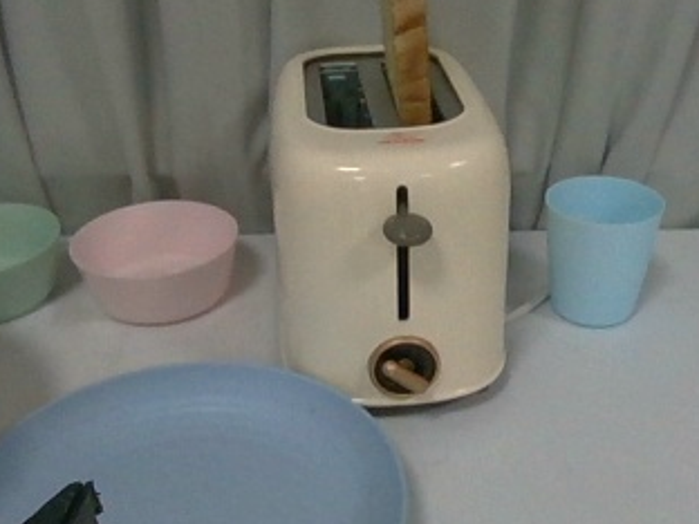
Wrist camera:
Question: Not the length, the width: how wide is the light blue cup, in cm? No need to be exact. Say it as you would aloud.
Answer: Seven centimetres.

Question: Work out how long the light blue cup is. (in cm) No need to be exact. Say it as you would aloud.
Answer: Ten centimetres.

